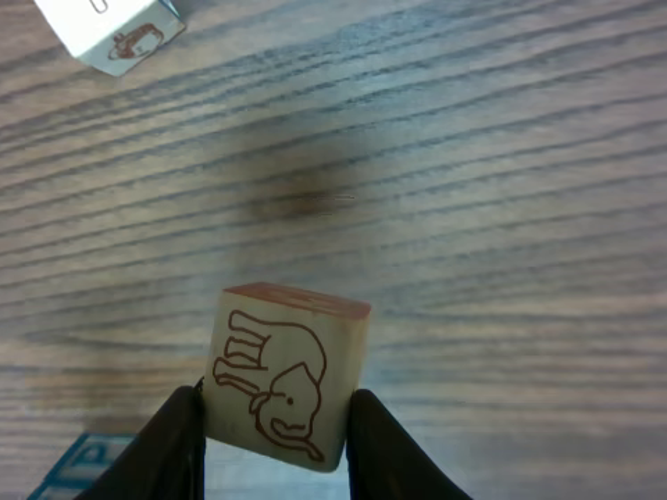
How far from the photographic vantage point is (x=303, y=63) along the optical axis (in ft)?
0.499

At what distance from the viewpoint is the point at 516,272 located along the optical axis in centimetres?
16.8

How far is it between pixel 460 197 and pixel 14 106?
164 millimetres

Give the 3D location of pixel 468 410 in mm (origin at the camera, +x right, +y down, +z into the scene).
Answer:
(52, 62, 179)

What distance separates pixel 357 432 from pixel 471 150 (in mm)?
111

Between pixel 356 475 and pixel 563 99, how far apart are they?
0.450 ft

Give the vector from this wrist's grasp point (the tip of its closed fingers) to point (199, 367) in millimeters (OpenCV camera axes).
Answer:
(-43, 12, 78)

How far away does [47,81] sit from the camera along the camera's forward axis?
150mm

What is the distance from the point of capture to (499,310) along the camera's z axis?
171mm

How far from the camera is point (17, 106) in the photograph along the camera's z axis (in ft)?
0.497

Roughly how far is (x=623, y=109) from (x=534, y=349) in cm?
8.8

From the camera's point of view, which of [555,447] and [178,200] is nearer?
[178,200]

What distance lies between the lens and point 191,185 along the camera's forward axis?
15.9 centimetres

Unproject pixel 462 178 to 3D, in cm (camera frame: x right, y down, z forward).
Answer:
(4.4, -2.5, 16.1)

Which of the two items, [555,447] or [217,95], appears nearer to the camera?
[217,95]

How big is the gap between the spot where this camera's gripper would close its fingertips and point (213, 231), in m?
0.087

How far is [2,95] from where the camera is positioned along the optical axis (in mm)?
150

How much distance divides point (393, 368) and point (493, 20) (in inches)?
4.95

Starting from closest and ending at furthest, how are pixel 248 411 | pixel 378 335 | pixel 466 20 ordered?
pixel 248 411, pixel 466 20, pixel 378 335

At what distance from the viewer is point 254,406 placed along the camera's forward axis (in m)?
0.087

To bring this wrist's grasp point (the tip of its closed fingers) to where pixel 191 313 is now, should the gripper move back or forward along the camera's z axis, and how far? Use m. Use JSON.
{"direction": "forward", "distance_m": 0.074}

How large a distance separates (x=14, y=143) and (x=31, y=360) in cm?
8.6

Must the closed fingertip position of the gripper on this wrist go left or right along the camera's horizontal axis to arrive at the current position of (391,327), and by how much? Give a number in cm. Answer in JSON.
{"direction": "right", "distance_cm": 3.1}

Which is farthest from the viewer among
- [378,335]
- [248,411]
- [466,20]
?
[378,335]

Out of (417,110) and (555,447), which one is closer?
(417,110)

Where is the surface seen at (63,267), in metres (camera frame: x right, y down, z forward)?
(-0.104, 0.007, 0.163)

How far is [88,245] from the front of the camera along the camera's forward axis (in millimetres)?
162
